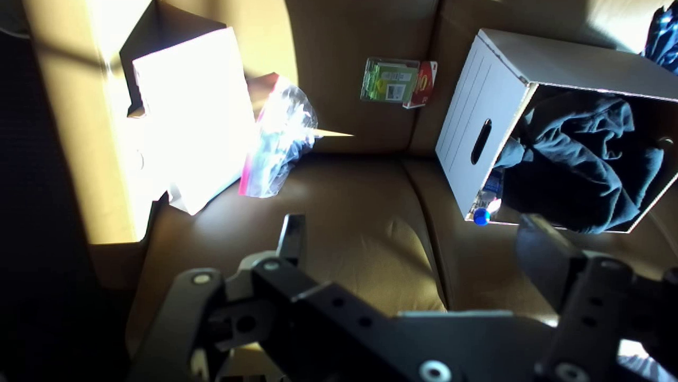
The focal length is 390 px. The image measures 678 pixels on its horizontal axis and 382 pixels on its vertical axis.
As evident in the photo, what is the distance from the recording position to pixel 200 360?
3.20 inches

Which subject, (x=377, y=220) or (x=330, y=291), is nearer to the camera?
(x=330, y=291)

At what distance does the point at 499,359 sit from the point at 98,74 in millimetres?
659

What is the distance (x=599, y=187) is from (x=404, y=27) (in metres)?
0.513

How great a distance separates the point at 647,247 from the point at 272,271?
1.039 meters

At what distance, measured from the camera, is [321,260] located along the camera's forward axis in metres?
0.762

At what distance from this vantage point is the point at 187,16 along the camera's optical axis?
2.449ft

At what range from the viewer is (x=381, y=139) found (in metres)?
1.014

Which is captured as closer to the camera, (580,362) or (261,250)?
(580,362)

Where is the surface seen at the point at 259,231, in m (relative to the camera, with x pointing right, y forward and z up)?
(-0.164, 0.786, -0.080)

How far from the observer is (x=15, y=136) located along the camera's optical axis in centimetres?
111.3

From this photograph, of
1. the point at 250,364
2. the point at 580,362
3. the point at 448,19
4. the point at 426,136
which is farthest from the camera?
the point at 426,136

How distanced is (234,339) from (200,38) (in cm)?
69.5

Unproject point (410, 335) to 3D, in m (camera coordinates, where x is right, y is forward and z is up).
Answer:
(0.015, 0.081, -0.030)

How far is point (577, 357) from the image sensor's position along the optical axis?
7.3 cm

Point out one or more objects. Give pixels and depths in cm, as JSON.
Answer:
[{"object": "box", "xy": [462, 124], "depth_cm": 92.1}, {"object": "green-and-red package", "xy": [397, 82], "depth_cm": 90.2}, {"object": "bottle", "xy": [490, 192], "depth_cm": 87.1}]

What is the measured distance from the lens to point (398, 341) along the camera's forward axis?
7.7 centimetres

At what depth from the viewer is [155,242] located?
75.7cm
